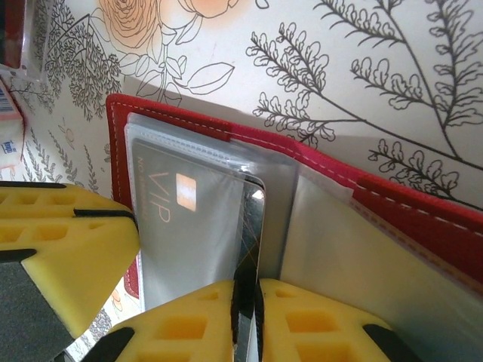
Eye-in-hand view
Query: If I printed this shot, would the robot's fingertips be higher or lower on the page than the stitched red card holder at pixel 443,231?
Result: Lower.
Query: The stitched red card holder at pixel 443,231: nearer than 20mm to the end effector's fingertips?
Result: No.
